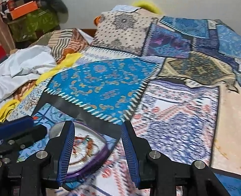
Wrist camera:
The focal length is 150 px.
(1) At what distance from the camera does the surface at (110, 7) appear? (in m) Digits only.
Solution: 1.364
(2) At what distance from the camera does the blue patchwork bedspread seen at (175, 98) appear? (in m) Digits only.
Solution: 0.316
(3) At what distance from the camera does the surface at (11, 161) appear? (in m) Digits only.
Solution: 0.098
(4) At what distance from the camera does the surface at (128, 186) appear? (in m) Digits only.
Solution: 0.173
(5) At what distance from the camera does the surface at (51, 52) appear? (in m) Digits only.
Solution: 0.922
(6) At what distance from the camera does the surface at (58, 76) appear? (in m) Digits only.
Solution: 0.371
